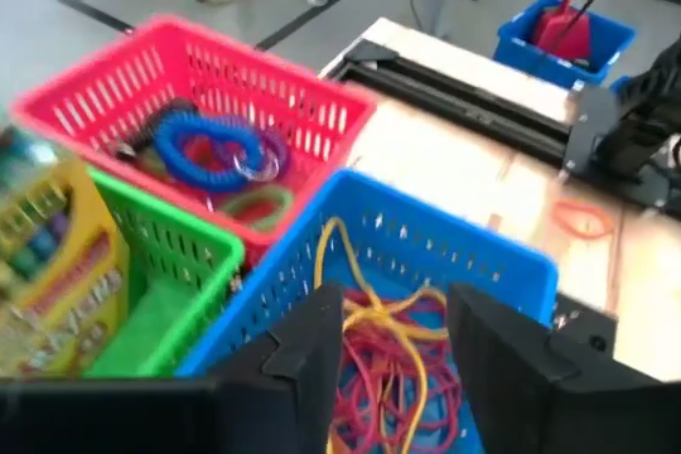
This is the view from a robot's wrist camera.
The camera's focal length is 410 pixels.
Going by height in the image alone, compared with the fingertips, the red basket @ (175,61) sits higher.
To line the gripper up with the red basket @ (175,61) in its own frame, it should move 13 centimeters to the left and 7 centimeters up.
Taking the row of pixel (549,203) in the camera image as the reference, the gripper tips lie below it.
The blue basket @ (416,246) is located 10 centimeters from the end effector's fingertips.
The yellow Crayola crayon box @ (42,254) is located 12 centimeters from the end effector's fingertips.
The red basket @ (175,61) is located 24 centimeters from the end effector's fingertips.
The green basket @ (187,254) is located 12 centimeters from the end effector's fingertips.
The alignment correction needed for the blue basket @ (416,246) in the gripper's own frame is 2 centimeters to the right and 2 centimeters down.
